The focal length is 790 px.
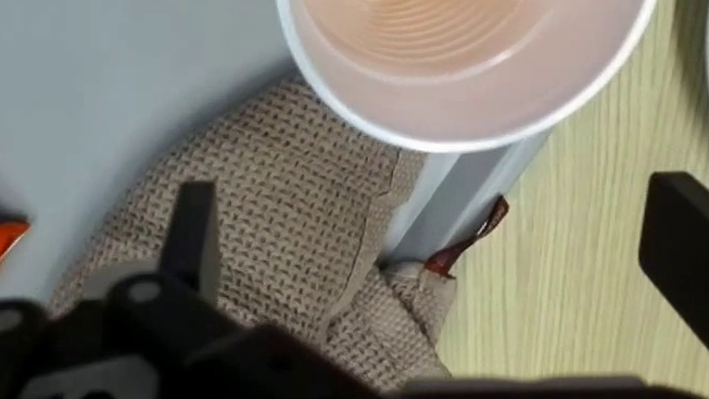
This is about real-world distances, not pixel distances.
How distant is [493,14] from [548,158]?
12.7 centimetres

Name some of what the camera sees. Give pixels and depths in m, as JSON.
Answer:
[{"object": "brown cloth", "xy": [296, 203], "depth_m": 0.305}]

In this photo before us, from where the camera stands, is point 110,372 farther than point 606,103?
No

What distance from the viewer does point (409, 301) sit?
13.85 inches

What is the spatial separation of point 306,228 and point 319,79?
129mm

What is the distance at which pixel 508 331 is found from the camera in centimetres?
39.7

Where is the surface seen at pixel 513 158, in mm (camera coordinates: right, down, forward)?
(64, -17, 331)

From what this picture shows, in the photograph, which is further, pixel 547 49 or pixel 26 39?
pixel 26 39

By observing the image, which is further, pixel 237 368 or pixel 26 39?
pixel 26 39

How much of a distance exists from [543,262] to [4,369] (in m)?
0.315

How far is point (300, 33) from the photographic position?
0.184 metres

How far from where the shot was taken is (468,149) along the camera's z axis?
0.663 feet

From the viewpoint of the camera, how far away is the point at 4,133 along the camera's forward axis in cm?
30.0

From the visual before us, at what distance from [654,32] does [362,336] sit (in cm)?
17.6

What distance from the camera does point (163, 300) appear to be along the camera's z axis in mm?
109

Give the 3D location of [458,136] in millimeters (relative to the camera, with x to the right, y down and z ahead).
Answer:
(26, -16, 203)

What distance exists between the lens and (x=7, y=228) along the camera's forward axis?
0.307 m

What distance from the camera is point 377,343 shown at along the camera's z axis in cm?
34.9
